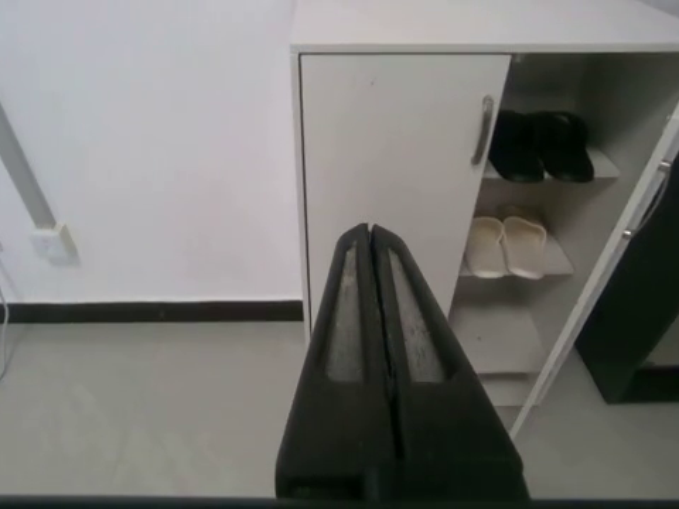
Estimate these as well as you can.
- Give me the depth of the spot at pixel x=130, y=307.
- ~119.4 cm
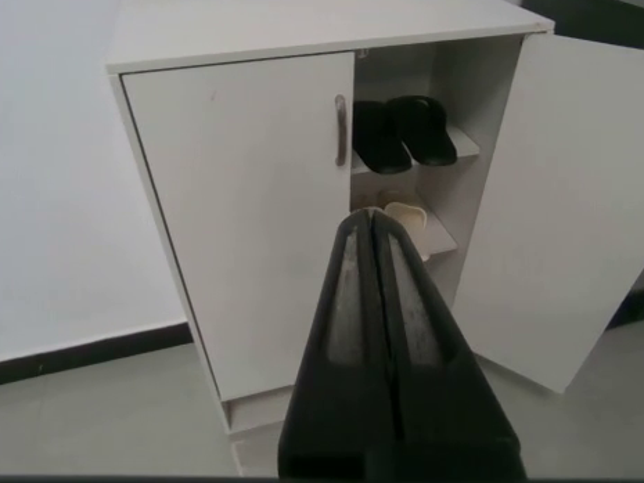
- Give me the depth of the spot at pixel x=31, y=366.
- ~106.2 cm
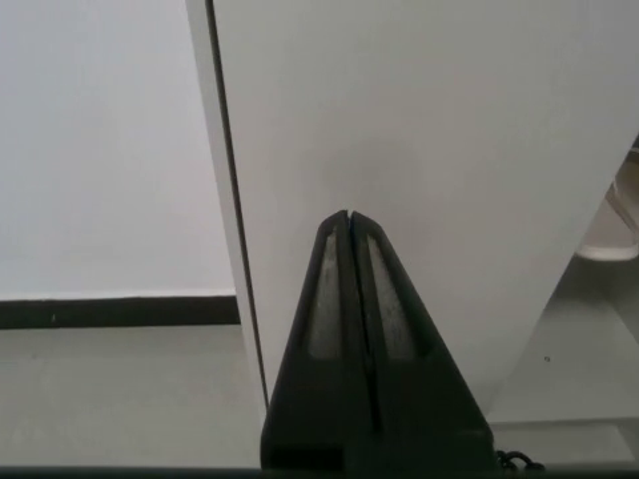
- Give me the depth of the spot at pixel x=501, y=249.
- ~31.1 cm
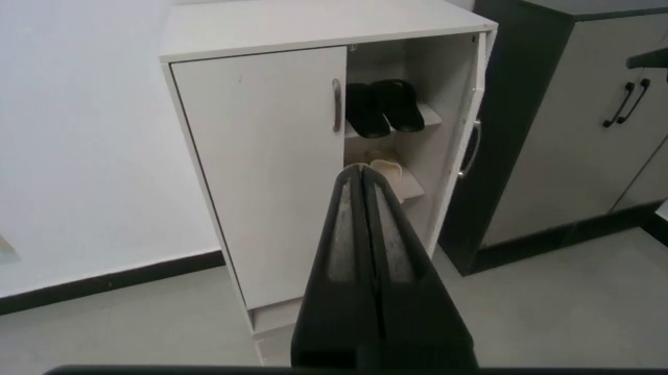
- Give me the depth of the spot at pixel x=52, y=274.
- ~98.8 cm
